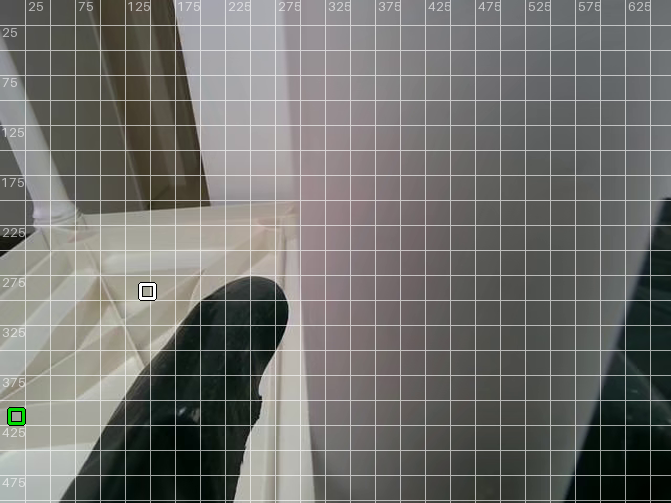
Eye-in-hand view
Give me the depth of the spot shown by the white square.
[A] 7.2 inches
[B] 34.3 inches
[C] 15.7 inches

[C] 15.7 inches

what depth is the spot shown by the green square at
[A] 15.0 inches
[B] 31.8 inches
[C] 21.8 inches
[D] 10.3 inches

[D] 10.3 inches

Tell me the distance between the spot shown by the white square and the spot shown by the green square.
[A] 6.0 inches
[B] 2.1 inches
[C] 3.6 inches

[A] 6.0 inches

